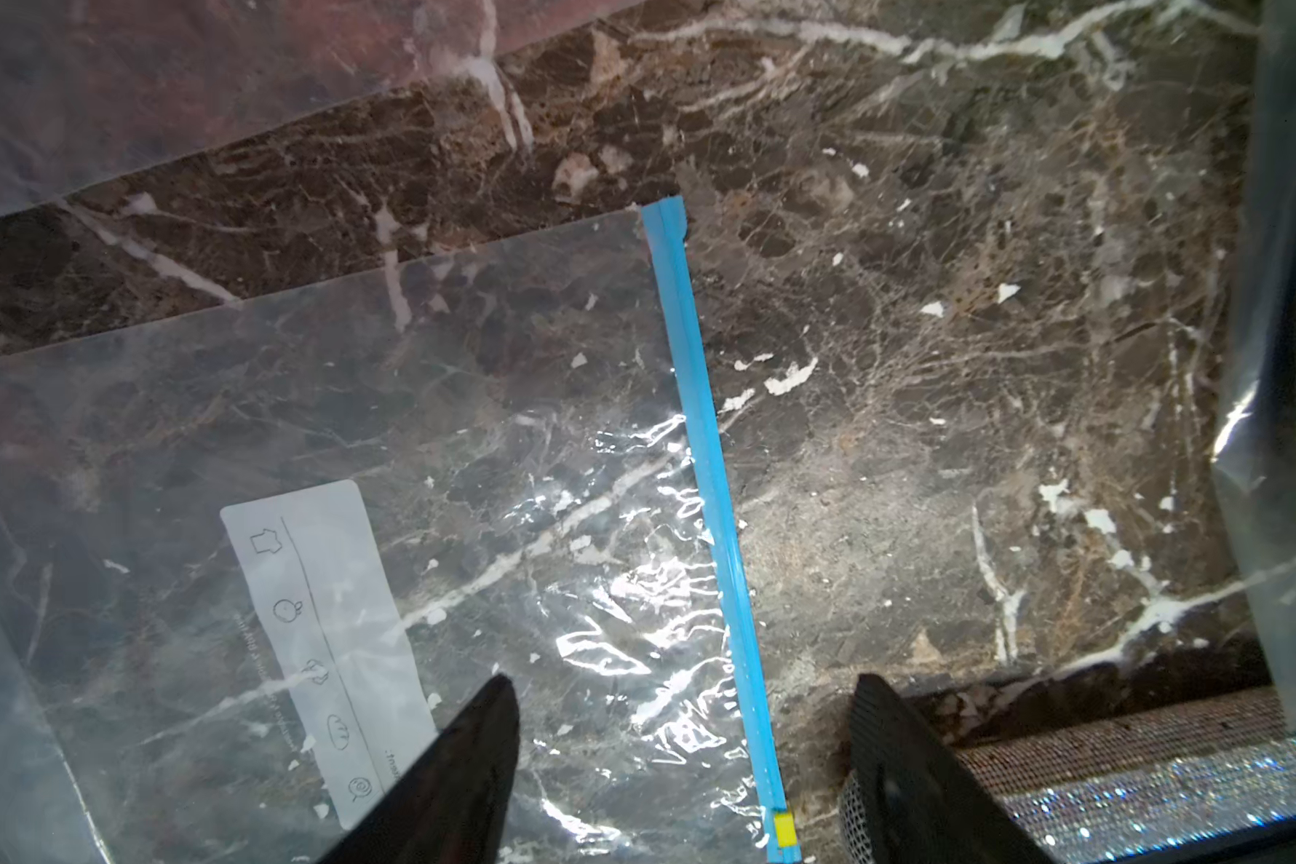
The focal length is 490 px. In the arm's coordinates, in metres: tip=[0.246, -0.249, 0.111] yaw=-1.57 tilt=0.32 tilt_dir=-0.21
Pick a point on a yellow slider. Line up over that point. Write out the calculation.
Yellow slider: pixel (782, 827)
Going straight down, the gripper lands at: (664, 519)
Error right in the image ≈ 0.051 m
Error up in the image ≈ -0.138 m
Image right, in the arm's axes = (cos(yaw), sin(yaw)) = (cos(-1.57), sin(-1.57)) = (0.001, -1.000)
Image up, in the arm's axes = (-sin(yaw), cos(yaw)) = (1.000, 0.001)
Move = error right × image right + error up × image up = 0.051 × (0.001, -1.000) + (-0.138) × (1.000, 0.001) = (-0.138, -0.051) m
New position = tip + move = (0.246, -0.249) + (-0.138, -0.051) = (0.108, -0.300) m
Length of the move = √((-0.138)² + (-0.051)²) = 0.147 m
Lined up to begin with (within 0.02 m)? 0.147 ≥ 0.02, so no
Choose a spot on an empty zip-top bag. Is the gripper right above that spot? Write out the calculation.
Empty zip-top bag: pixel (447, 423)
Going straight down, the gripper lands at: (664, 519)
Error right in the image ≈ -0.080 m
Error up in the image ≈ 0.037 m
Image right, in the arm's axes = (cos(yaw), sin(yaw)) = (cos(-1.57), sin(-1.57)) = (0.001, -1.000)
Image up, in the arm's axes = (-sin(yaw), cos(yaw)) = (1.000, 0.001)
Move = error right × image right + error up × image up = -0.080 × (0.001, -1.000) + 0.037 × (1.000, 0.001) = (0.037, 0.080) m
New position = tip + move = (0.246, -0.249) + (0.037, 0.080) = (0.283, -0.169) m
Length of the move = √(0.037² + 0.080²) = 0.088 m
Lined up (within 0.02 m)? 0.088 ≥ 0.02, so no
